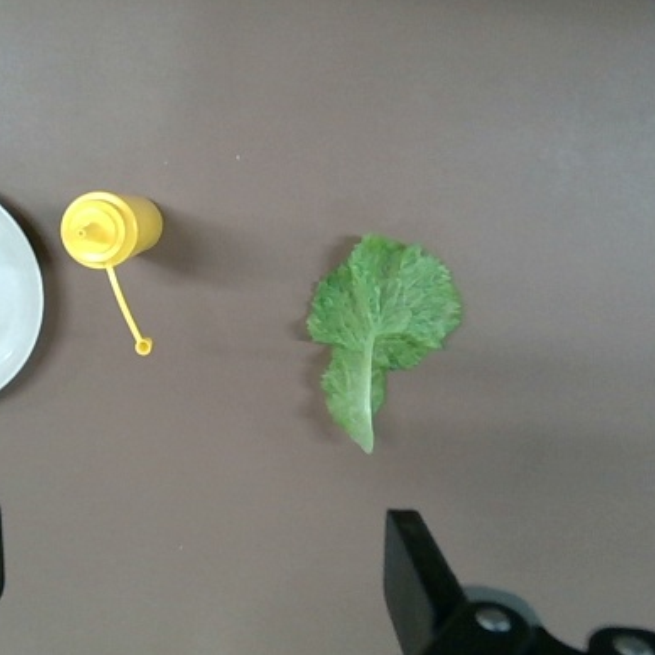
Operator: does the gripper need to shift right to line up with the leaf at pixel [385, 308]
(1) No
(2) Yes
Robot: 2
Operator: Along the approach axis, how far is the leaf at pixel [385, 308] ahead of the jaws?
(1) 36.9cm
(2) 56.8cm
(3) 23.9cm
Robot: 1
